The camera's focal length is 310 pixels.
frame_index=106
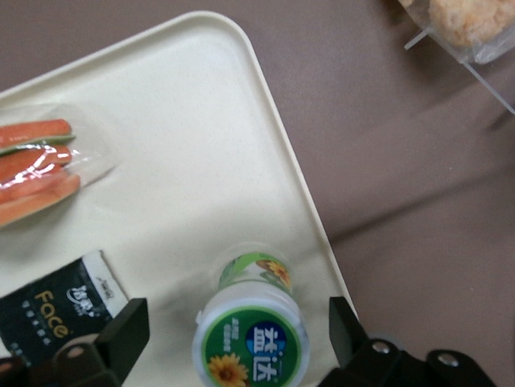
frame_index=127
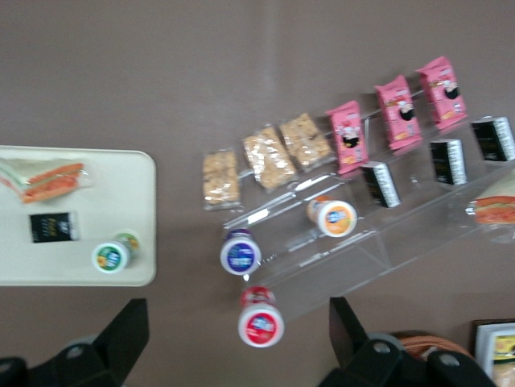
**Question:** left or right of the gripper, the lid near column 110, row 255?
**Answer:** Left.

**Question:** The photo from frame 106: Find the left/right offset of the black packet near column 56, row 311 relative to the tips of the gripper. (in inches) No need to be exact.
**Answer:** Left 5 inches.

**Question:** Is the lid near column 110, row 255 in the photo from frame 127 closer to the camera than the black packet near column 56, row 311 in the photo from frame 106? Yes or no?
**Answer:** No.

